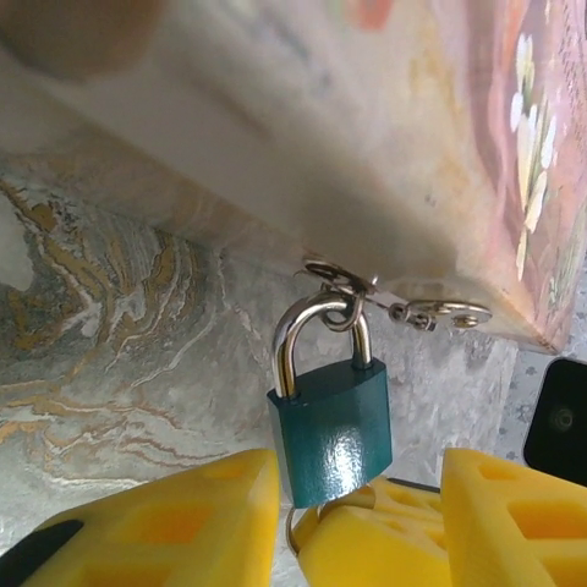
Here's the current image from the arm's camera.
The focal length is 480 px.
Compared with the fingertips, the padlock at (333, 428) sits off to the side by 0.2 inches left.
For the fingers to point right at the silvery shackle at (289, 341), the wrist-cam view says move up.
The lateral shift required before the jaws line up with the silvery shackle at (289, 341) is 0.5 inches left.
